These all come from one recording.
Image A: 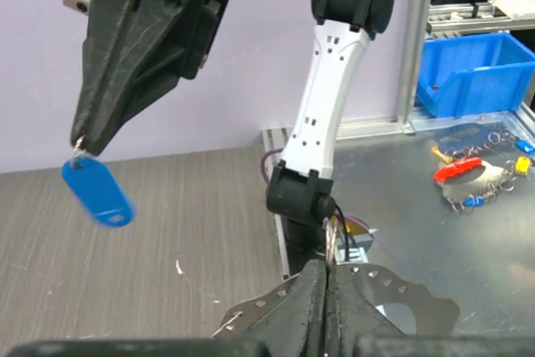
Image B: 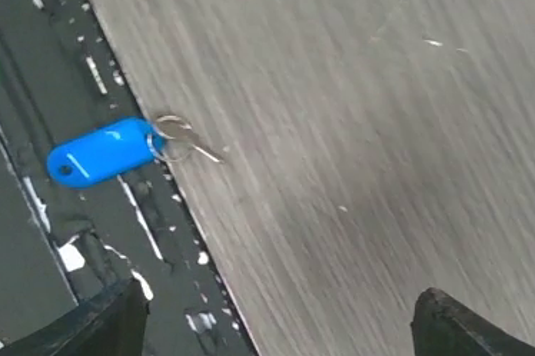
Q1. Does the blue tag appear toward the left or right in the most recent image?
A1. left

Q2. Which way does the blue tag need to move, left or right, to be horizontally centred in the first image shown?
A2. right

